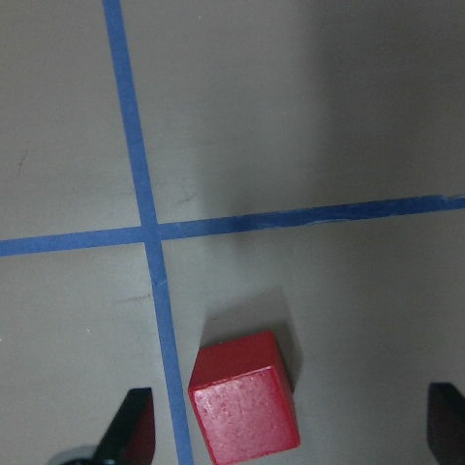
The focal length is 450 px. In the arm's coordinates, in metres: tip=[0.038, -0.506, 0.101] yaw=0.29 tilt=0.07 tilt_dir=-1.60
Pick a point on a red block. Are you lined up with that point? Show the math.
Red block: at (240, 387)
Going straight down, the gripper lands at: (277, 300)
Error right in the picture ≈ -0.020 m
Error up in the picture ≈ -0.033 m
Picture right, in the arm's axes = (cos(yaw), sin(yaw)) = (cos(0.29), sin(0.29)) = (0.958, 0.286)
Picture up, in the arm's axes = (-sin(yaw), cos(yaw)) = (-0.286, 0.958)
Move = error right × picture right + error up × picture up = -0.020 × (0.958, 0.286) + (-0.033) × (-0.286, 0.958) = (-0.010, -0.037) m
Goal = tip + move = (0.038, -0.506) + (-0.010, -0.037) = (0.028, -0.543) m
Length of the move = √((-0.010)² + (-0.037)²) = 0.038 m
Lined up (within 0.02 m)? 0.038 ≥ 0.02, so no
